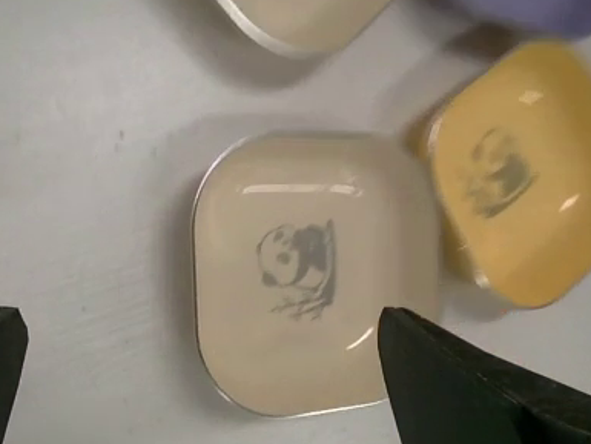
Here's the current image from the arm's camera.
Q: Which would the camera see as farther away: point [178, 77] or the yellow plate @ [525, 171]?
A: the yellow plate @ [525, 171]
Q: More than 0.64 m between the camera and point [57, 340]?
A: no
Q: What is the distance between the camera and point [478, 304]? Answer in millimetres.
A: 398 mm
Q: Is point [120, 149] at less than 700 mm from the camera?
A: yes
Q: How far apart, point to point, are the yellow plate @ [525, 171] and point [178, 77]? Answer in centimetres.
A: 23.7 cm
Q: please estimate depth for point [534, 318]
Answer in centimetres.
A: 42.1 cm
